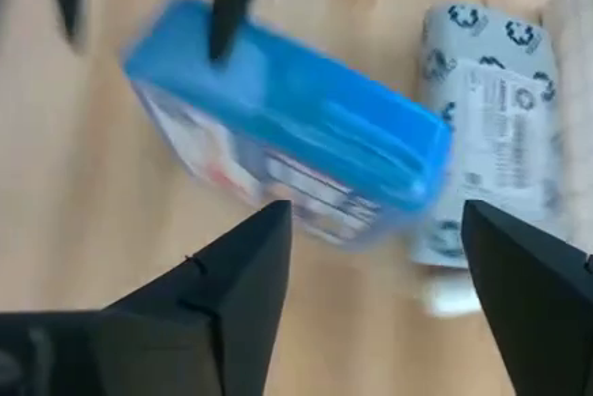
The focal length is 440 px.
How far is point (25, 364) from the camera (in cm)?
3.5
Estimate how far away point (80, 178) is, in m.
0.295
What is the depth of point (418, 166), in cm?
16.4
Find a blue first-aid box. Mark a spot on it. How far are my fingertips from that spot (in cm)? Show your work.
Where the fingertips would meet: pixel (390, 227), depth ≈ 10.9 cm
Blue first-aid box: pixel (283, 125), depth ≈ 16.2 cm
Forward = object depth - fingertip depth = 16.2 - 10.9 = 5.3 cm
Right of the fingertips ≈ -3.4 cm
Down from the fingertips ≈ -2.8 cm
Distance = √(forward² + right² + down²) = √(5.3² + (-3.4)² + (-2.8)²) = 6.9 cm
